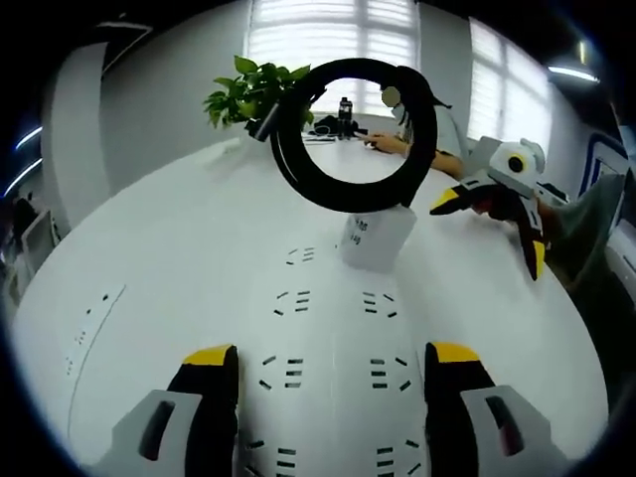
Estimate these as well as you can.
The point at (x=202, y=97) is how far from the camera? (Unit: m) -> About 1.396 meters.
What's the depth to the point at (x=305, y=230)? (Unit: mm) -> About 245 millimeters.
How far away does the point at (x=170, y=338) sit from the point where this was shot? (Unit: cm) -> About 11.9 centimeters.
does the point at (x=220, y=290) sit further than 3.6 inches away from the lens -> Yes.
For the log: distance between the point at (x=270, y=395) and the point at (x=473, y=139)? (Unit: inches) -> About 105.6 inches.
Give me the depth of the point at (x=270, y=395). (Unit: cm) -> About 7.2 centimeters.
